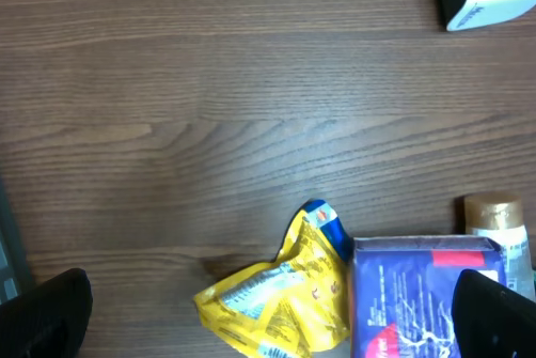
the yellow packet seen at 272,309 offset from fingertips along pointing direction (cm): 15.9
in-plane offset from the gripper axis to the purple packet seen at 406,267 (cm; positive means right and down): [11.7, 13.0]
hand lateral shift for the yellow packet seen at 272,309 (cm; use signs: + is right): 0.7
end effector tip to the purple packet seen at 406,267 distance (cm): 23.1
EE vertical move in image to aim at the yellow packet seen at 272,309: down
